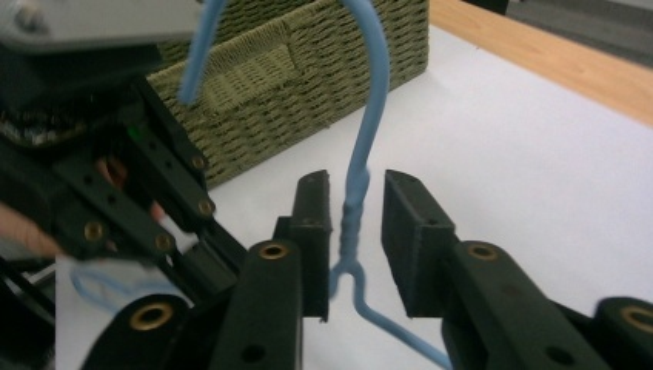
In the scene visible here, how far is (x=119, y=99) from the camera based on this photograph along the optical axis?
144mm

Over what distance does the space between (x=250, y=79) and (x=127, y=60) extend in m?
0.16

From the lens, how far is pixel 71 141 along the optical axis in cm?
13.0

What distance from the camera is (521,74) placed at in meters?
0.35

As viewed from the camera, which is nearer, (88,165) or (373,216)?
(88,165)

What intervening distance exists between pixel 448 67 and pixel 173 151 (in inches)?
12.79

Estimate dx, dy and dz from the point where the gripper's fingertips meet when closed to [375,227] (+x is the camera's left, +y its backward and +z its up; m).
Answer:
(-0.031, -0.159, -0.028)

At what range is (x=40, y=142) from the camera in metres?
0.12

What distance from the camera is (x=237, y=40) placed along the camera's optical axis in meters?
0.27

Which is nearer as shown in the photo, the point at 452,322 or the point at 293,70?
the point at 452,322

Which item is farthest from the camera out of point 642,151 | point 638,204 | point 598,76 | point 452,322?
point 598,76

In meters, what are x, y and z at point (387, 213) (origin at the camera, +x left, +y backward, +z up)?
(-0.018, -0.099, -0.009)

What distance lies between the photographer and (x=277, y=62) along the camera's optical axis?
0.953 feet

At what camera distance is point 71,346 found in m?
0.26

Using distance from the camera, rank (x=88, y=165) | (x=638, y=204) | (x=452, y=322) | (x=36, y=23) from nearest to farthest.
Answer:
1. (x=452, y=322)
2. (x=36, y=23)
3. (x=88, y=165)
4. (x=638, y=204)

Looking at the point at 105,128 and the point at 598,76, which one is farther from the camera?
the point at 598,76

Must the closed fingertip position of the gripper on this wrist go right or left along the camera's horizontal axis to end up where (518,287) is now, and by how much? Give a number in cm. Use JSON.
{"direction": "right", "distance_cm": 2.5}

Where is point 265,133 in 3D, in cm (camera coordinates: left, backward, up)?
(5.8, -32.3, 4.9)

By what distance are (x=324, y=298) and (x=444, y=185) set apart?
0.751ft

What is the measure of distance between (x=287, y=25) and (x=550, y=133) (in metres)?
0.25

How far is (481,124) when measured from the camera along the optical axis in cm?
31.5

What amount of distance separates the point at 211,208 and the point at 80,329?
212 mm

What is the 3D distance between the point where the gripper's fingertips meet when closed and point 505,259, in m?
0.05

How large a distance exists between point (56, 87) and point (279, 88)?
0.676ft

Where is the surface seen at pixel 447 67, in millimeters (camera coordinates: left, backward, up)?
(-137, -376, 132)

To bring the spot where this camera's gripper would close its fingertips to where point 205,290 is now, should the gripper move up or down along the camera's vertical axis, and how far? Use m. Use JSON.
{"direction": "down", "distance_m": 0.036}

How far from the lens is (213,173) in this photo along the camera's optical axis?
0.32 metres
